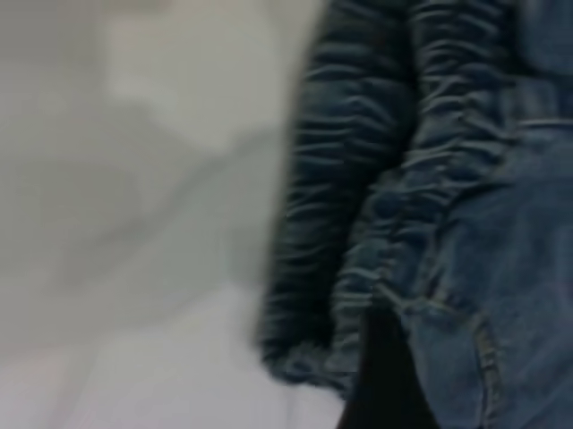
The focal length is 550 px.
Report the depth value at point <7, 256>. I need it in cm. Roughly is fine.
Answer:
25cm from the camera.
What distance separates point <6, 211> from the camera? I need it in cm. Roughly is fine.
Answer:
Maybe 25cm.
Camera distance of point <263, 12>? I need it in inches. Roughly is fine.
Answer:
I'd estimate 11in.
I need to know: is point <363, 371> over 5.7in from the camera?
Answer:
no
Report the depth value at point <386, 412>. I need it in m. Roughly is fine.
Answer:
It's about 0.09m away.
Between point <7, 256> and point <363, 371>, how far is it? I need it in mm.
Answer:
I get 210mm.
